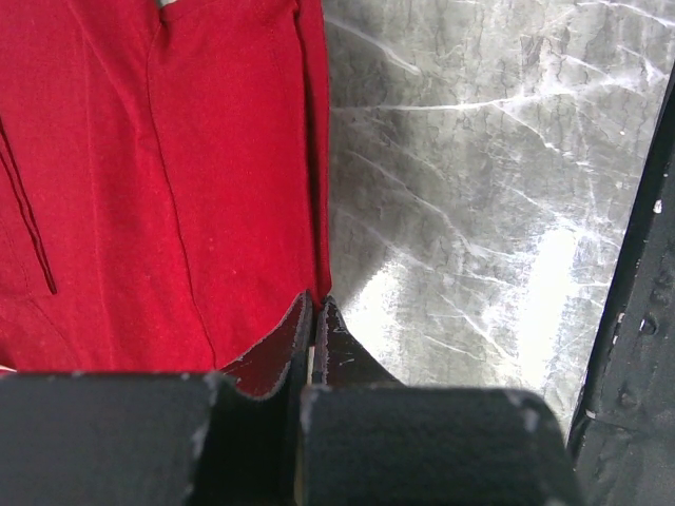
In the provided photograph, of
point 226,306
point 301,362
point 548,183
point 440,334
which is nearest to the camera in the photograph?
point 301,362

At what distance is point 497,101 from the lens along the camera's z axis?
19.0 centimetres

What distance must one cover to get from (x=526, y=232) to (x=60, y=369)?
1.114 ft

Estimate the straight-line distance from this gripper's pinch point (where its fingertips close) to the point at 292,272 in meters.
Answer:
0.092

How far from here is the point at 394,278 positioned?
222mm

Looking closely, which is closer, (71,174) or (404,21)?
(404,21)

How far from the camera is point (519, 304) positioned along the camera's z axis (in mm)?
205

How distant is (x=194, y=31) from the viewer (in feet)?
0.733

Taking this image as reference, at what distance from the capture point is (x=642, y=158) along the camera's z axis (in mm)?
177

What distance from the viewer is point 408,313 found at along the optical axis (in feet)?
0.735

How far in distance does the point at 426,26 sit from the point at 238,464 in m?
0.204

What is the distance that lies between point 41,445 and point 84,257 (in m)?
0.296

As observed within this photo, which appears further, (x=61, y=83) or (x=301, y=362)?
(x=61, y=83)

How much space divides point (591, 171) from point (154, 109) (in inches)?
9.10

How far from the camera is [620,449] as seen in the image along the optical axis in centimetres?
20.1

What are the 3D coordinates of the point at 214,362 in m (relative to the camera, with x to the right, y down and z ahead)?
(-0.079, 0.069, 0.267)

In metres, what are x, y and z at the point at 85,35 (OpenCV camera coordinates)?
(-0.143, -0.126, 0.233)

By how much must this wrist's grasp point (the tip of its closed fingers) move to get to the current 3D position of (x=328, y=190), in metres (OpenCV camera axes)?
(0.002, -0.053, 0.075)

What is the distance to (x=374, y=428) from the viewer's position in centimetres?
3.1

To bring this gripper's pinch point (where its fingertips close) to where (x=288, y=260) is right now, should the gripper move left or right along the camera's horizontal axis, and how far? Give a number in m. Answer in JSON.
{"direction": "left", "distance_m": 0.021}

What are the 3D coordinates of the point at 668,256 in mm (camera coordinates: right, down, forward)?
(146, 0, 179)

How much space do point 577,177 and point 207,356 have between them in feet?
0.763

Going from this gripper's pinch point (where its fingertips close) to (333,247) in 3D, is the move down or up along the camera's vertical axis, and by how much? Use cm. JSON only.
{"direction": "up", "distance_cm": 2.2}

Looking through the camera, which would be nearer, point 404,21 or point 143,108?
point 404,21

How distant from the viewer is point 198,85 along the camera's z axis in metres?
0.230

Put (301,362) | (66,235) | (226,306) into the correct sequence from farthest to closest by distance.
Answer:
(66,235) > (226,306) > (301,362)

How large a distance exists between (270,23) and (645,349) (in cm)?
24.2
